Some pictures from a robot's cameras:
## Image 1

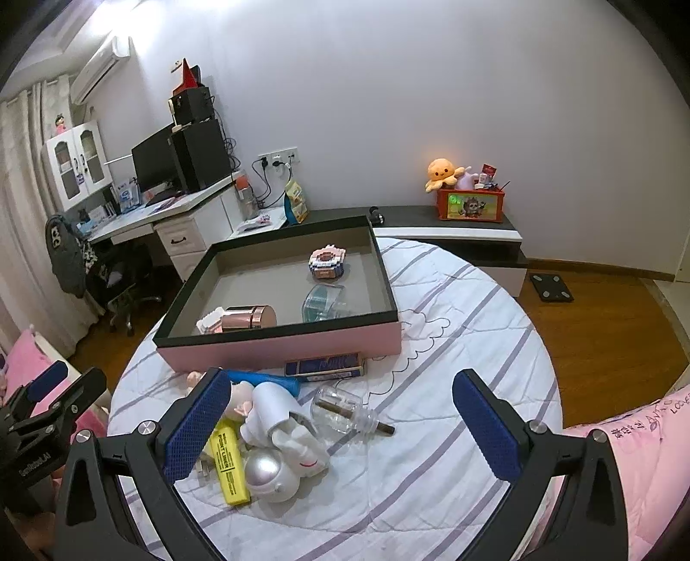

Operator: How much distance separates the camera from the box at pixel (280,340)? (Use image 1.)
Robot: About 24.9 cm
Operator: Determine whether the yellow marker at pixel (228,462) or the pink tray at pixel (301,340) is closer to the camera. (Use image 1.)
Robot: The yellow marker
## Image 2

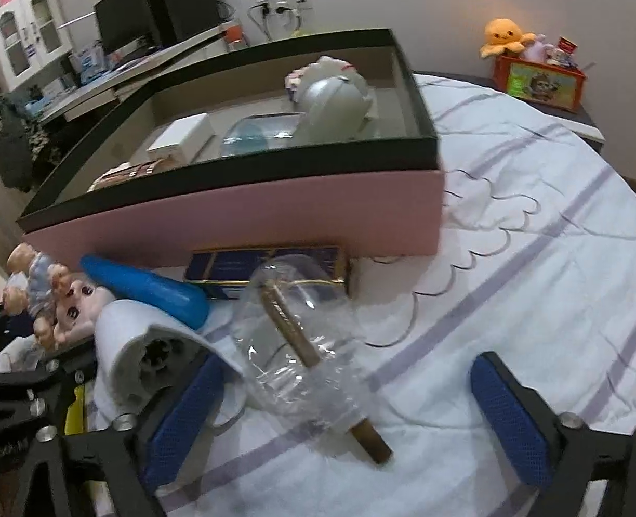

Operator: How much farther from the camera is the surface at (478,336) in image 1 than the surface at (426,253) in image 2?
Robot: 12.0 cm
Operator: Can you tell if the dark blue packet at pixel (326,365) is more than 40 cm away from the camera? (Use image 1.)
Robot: No
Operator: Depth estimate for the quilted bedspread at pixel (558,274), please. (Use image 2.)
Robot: About 11.6 cm
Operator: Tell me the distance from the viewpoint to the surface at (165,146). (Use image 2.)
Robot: About 21.9 cm
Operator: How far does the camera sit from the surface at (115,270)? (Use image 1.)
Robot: About 136.3 cm
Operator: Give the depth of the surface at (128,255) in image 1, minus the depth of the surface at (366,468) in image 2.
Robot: 140.4 cm
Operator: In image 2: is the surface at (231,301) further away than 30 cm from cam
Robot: No
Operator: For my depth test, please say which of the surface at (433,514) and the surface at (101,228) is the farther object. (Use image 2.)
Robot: The surface at (101,228)
